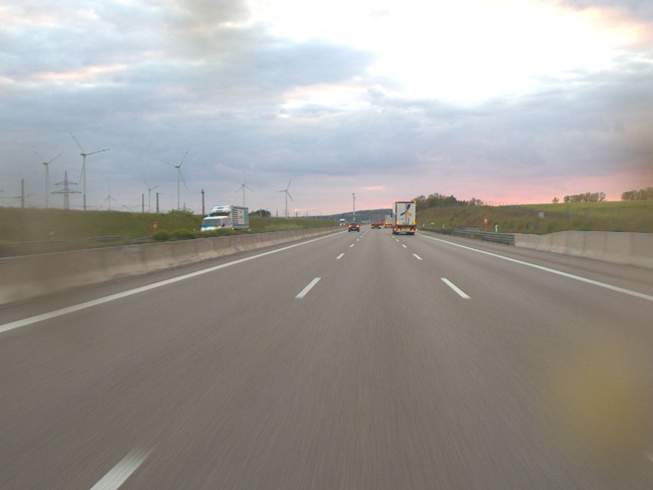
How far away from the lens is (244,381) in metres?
8.05

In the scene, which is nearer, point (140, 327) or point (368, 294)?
point (140, 327)

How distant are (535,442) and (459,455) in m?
0.65

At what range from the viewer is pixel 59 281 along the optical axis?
692 inches

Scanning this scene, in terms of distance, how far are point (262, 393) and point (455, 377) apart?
1908mm

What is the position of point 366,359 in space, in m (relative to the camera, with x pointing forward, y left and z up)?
(9.17, -0.44, -1.18)

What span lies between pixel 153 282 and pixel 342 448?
598 inches

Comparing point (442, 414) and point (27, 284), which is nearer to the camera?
point (442, 414)

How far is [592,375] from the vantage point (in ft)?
26.9

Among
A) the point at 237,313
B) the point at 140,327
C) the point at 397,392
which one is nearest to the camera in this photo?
the point at 397,392

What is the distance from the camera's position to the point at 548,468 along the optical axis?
5.15 metres

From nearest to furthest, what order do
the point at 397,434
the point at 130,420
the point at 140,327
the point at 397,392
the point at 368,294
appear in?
the point at 397,434, the point at 130,420, the point at 397,392, the point at 140,327, the point at 368,294

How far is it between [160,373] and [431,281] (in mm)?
13430

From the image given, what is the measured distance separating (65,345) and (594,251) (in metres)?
29.2

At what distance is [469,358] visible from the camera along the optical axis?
9.23 metres

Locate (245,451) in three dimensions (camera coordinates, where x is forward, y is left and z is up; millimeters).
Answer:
(5579, 520, -1281)

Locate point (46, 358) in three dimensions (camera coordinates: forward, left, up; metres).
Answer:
(9.26, 2.97, -1.15)

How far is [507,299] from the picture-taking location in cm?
1639

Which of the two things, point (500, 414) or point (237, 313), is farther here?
point (237, 313)

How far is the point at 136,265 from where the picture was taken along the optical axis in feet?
75.5

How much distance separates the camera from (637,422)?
6.25m

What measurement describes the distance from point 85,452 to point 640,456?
3.59m

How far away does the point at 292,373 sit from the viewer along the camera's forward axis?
27.4ft
